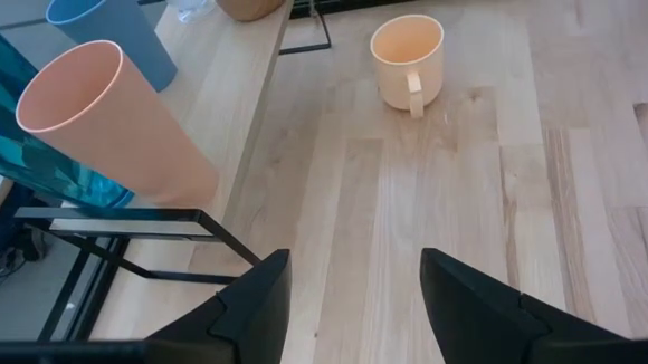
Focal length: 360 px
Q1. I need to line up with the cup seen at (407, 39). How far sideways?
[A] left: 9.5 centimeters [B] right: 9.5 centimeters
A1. B

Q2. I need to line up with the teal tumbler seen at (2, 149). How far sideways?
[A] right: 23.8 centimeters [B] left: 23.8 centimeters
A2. B

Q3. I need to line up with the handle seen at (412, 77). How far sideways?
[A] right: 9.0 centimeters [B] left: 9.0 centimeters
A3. A

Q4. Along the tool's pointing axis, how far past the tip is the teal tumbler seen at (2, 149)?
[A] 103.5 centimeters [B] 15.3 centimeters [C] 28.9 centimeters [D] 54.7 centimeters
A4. B

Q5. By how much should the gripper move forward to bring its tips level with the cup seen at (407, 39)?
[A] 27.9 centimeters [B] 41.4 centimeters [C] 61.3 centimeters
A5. B

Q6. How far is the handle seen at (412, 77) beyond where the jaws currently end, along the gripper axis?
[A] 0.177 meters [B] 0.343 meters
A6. B

